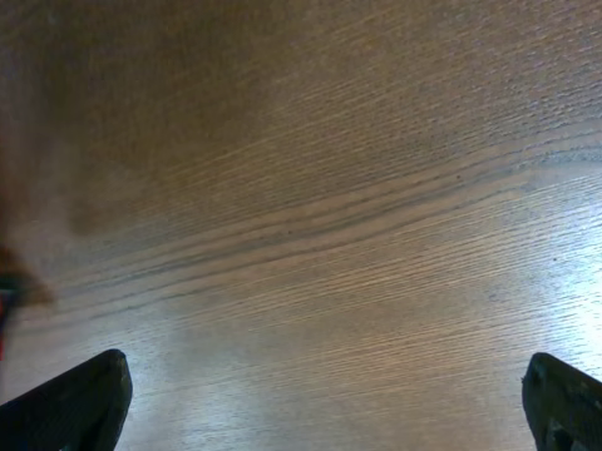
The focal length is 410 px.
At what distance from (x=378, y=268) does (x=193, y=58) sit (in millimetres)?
151

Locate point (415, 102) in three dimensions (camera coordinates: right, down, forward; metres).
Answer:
(0.057, -0.061, 0.198)

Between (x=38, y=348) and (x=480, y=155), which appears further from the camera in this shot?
(x=38, y=348)

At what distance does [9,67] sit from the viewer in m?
0.24

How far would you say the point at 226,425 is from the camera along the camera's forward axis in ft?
0.97

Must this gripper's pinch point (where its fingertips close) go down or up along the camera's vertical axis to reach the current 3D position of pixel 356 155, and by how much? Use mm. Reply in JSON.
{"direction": "up", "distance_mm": 71}

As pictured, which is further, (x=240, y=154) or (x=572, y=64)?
(x=240, y=154)

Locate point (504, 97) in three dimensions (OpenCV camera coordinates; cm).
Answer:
(9.8, -6.2, 18.8)

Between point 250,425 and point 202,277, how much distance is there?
0.12 m

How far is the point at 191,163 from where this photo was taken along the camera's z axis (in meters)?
0.23

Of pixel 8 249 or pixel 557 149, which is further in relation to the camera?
pixel 8 249

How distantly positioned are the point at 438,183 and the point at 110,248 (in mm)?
205

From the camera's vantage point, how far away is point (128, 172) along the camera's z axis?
246mm

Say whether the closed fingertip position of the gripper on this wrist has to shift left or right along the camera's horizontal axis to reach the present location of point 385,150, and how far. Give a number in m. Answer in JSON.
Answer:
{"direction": "right", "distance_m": 0.039}

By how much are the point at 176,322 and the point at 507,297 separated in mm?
207

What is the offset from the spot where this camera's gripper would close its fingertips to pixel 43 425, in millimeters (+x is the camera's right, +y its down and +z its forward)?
(-48, -1, -25)

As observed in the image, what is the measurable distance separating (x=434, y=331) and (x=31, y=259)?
268mm

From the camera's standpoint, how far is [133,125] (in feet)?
0.77

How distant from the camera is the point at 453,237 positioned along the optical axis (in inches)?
8.49

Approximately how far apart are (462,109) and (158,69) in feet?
0.53

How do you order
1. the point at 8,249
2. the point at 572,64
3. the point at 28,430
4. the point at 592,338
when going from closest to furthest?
1. the point at 28,430
2. the point at 572,64
3. the point at 592,338
4. the point at 8,249

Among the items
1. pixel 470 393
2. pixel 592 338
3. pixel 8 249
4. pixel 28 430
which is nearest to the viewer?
pixel 28 430

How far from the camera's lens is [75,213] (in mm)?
264

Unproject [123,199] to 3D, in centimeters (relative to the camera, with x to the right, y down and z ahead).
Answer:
(-10.7, -1.6, 25.3)

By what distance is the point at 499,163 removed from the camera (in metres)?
0.20

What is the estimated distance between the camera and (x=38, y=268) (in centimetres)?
28.6

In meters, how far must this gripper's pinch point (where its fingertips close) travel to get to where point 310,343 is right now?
0.17
